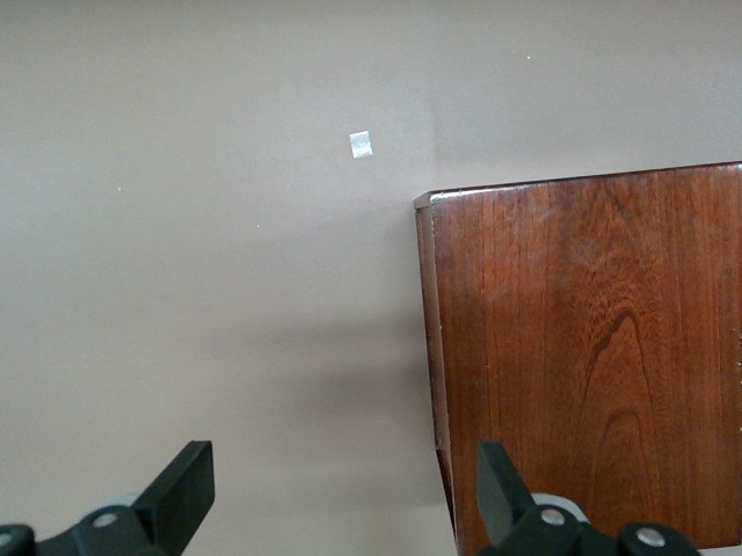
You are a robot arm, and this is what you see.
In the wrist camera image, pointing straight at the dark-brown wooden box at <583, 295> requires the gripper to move up.
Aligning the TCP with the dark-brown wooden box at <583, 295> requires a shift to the right.
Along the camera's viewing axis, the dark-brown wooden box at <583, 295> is 37 cm out.
